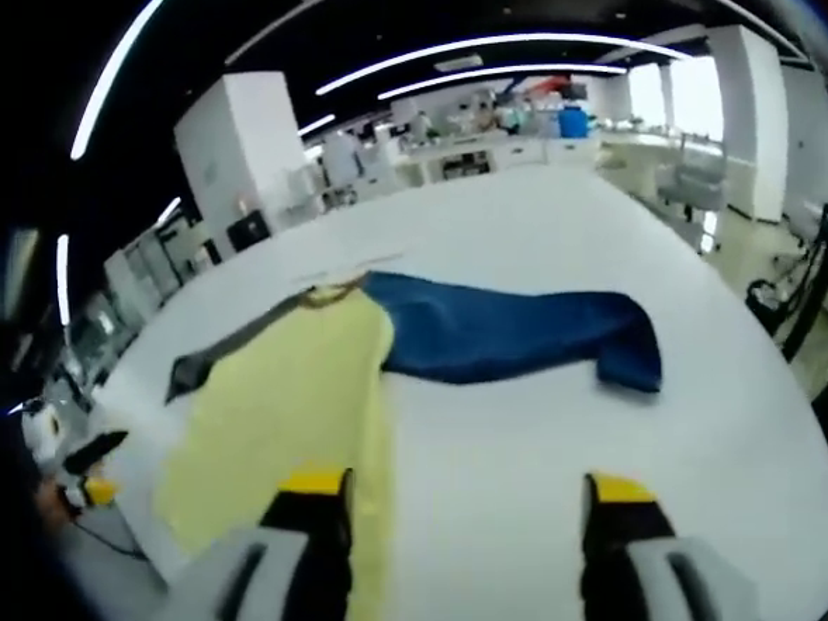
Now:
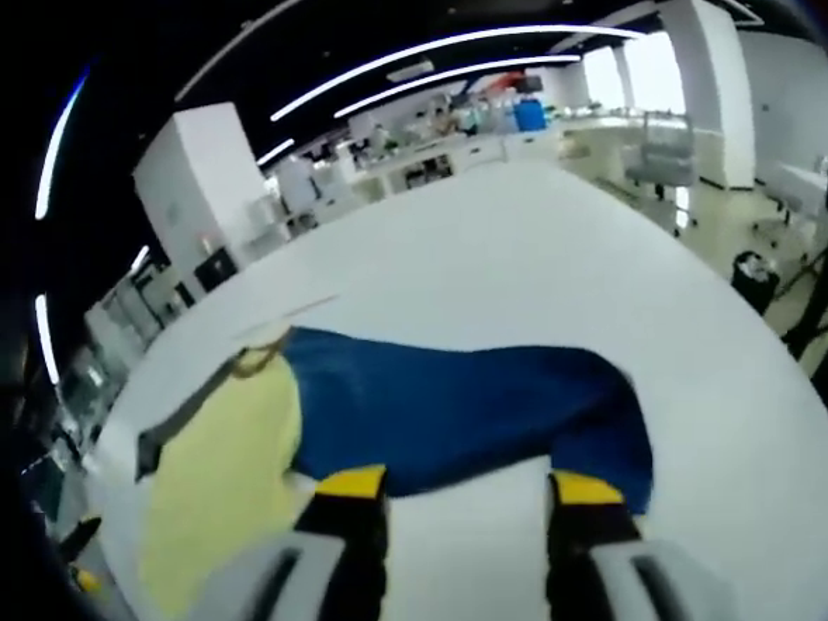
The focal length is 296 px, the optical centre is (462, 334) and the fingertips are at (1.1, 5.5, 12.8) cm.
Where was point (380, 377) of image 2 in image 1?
[463, 307]
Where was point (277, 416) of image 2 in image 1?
[363, 333]
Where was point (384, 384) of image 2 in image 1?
[467, 311]
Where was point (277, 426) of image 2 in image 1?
[365, 340]
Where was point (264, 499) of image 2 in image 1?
[351, 400]
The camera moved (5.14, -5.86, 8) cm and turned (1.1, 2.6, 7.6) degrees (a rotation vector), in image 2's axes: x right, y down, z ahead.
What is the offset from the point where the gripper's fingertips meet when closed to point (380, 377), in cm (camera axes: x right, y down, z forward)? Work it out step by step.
In image 1: (463, 307)
Lens distortion: small
With the camera's turn undone = (463, 307) rotated by (-1.1, -2.6, -7.6) degrees = (446, 314)
Parallax in x = 446 - 380 = 66 px
Pixels from centre = 446 - 462 = -16 px
Depth = (focal length · move right - pixels from centre · move ahead) / parallax = (296 · 5.14 - (-16) · 8) / 66 = (1521.44 - (-128)) / 66 = 1649.44 / 66 = 25.0 cm
Right of the camera ≈ -7.2 cm
Down from the camera ≈ 3.8 cm
From the fingertips = (right, down, depth) - fingertips = (-7.2, 3.8, 25.0) - (1.1, 5.5, 12.8) = (-8.3, -1.7, 12.2) cm
Would closing now pinch that exact spot? no
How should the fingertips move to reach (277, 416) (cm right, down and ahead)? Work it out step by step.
In image 1: (363, 333)
Lens distortion: too large to triangulate
Estimated depth ≈ 22.9 cm
Right of the camera ≈ -17.2 cm
Down from the camera ≈ 7.7 cm
From the fingertips = (right, down, depth) - fingertips = (-17.2, 7.7, 22.9) - (1.1, 5.5, 12.8) = (-18.3, 2.2, 10.1) cm
Would closing now pinch that exact spot? no
